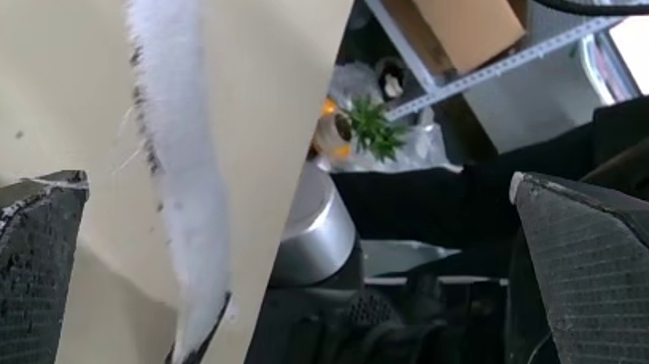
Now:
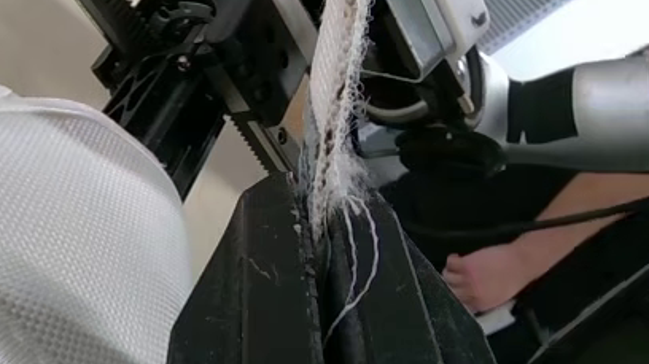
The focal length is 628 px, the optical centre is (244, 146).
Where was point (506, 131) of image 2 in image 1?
out of view
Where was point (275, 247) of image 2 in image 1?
on the gripper
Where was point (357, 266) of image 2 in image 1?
on the gripper
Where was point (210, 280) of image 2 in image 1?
on the gripper
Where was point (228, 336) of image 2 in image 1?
on the gripper
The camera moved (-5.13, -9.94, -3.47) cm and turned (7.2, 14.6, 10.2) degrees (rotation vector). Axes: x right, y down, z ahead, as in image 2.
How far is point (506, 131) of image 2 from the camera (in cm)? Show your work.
Match in image 1: out of view, so can't triangulate
Depth ≈ 35.7 cm
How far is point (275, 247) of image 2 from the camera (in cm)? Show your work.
Match in image 1: it moves with the camera, so can't triangulate
Depth ≈ 7.0 cm
